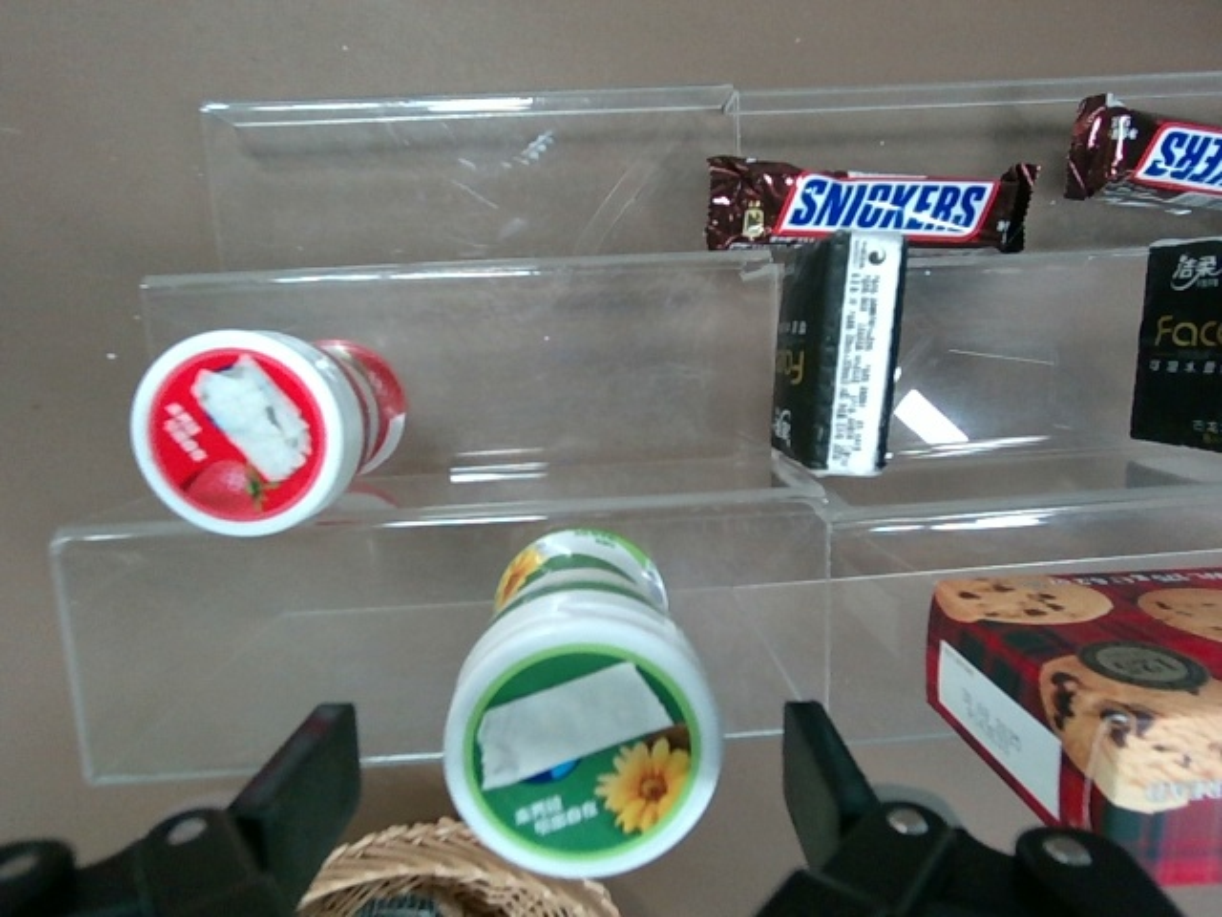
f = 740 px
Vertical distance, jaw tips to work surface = 21.8 centimeters
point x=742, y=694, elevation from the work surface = 14.0 centimeters
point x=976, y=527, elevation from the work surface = 14.6 centimeters
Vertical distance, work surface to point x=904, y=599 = 14.3 centimeters
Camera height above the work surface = 36.5 centimeters
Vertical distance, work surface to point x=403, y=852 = 4.0 centimeters
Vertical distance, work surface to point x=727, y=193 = 3.7 centimeters
